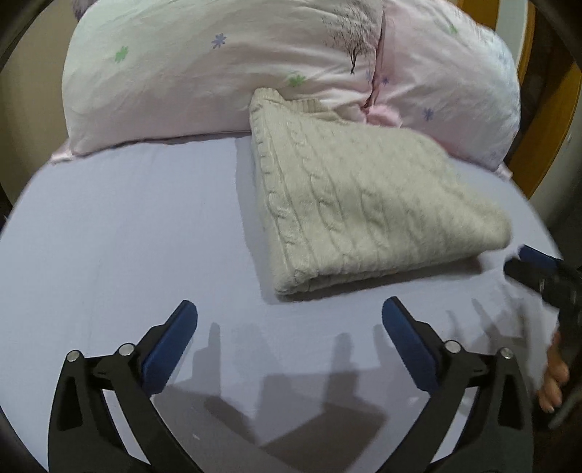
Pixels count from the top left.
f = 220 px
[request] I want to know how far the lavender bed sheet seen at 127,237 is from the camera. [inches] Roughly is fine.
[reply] Around 6 in.
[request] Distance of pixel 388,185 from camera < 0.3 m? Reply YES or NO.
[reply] YES.
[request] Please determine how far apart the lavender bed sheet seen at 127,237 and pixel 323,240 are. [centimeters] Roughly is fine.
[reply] They're about 16 cm apart.
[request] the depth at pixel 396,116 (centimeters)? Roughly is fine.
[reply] Roughly 30 cm from the viewpoint.
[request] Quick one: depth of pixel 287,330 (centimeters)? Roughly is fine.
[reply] Looks like 13 cm.
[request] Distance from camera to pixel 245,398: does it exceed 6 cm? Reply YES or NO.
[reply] YES.
